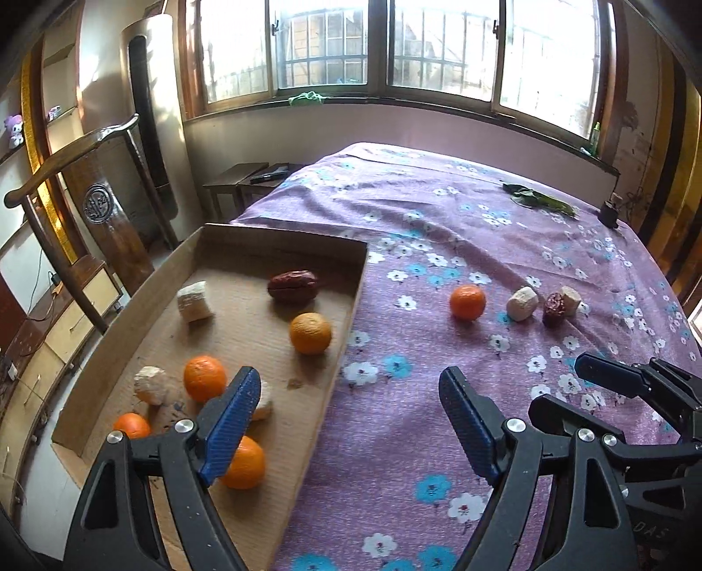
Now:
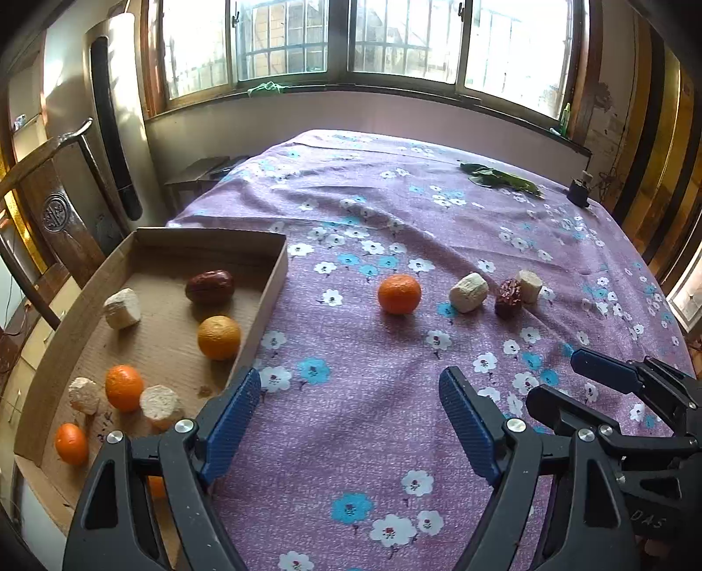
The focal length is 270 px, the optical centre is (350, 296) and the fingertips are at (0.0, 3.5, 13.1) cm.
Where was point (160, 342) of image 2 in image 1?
[240, 336]
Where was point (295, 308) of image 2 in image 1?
[374, 311]
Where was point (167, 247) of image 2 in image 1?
[238, 245]
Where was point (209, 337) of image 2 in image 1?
[305, 332]
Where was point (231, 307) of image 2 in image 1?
[316, 306]
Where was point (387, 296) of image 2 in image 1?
[459, 303]
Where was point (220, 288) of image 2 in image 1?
[307, 287]
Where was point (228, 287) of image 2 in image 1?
[314, 287]
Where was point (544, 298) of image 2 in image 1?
[581, 312]
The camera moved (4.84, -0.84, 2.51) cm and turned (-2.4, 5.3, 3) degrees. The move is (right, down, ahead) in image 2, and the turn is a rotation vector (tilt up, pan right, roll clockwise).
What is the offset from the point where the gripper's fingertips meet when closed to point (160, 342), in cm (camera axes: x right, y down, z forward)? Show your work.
Match in image 1: (240, 336)
Lens distortion: too large to triangulate
Estimated depth ≈ 18.7 cm
Right of the camera ≈ -16.2 cm
Down from the camera ≈ 4.0 cm
Offset = (right, down, depth) - fingertips = (-16.2, 4.0, 18.7) - (0.0, 3.5, 13.1) = (-16.2, 0.5, 5.6) cm
Between the fingers? no
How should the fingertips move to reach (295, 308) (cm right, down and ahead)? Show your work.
Match in image 1: (374, 311)
Lens distortion: small
With the camera's turn undone = (374, 311) rotated by (2.4, -5.3, -3) degrees = (349, 299)
Disparity in x = 349 - 295 = 54 px
Pixels from centre = 349 - 350 = -1 px
Depth = (focal length * move right - pixels from centre * move ahead) / disparity = (270 * 4.84 - (-1) * 2.51) / 54 = (1306.8 - (-2.51)) / 54 = 1309.31 / 54 = 24.2 cm
Right of the camera ≈ -5.1 cm
Down from the camera ≈ 1.1 cm
Offset = (right, down, depth) - fingertips = (-5.1, 1.1, 24.2) - (0.0, 3.5, 13.1) = (-5.1, -2.4, 11.1) cm
Between the fingers? no
